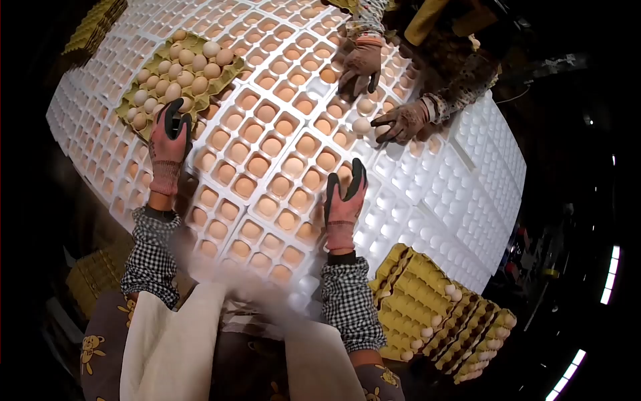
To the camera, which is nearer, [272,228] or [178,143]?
[178,143]

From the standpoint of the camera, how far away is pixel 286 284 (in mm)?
468

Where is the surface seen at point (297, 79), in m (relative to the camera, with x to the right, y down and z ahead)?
(-0.047, -0.312, 0.460)

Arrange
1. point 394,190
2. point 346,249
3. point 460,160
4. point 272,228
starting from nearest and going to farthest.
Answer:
point 346,249 → point 272,228 → point 394,190 → point 460,160

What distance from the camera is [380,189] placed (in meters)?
0.51

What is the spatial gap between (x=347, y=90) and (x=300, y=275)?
461 millimetres

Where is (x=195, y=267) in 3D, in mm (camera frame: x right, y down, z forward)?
(-298, 165, 424)

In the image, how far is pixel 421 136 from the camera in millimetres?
553

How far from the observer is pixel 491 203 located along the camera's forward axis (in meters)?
0.62

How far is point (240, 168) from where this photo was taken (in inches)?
16.86

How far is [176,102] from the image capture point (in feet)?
0.87

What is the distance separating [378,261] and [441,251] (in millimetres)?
251

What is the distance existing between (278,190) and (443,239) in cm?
53.6

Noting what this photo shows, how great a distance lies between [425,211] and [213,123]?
61.1 cm

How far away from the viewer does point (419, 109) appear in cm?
41.5

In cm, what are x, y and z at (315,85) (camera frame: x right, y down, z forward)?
(-0.3, -30.4, 48.0)

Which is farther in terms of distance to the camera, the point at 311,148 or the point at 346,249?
the point at 311,148

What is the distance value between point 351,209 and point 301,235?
0.605 ft

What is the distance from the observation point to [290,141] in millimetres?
444

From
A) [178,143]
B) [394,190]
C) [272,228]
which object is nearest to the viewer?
[178,143]

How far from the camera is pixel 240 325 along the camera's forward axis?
0.21 m

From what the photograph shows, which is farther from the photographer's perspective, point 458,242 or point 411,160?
point 458,242

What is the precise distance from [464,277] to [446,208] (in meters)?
0.35
